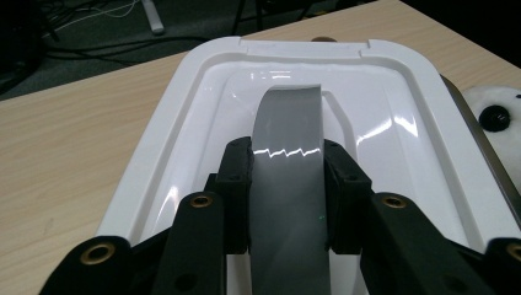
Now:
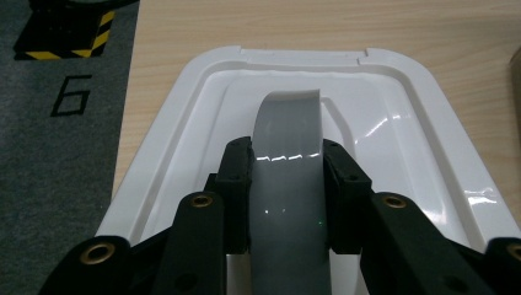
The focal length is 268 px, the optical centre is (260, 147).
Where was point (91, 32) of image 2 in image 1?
out of view
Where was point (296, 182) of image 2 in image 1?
moved
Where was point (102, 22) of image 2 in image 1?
out of view
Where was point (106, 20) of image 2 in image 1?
out of view
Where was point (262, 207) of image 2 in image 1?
moved
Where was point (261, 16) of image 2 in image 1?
[53, 182]
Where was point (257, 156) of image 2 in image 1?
moved
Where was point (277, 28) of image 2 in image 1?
[67, 194]
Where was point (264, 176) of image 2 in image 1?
moved
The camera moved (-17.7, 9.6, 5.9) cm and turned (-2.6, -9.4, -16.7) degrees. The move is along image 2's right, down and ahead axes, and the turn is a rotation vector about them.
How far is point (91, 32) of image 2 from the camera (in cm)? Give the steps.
Same point in image 1: out of view, so can't triangulate
Estimated depth ~ 115.3 cm
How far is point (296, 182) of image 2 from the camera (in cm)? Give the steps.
Same point in image 1: it moved, so can't triangulate
Estimated depth ~ 9.3 cm
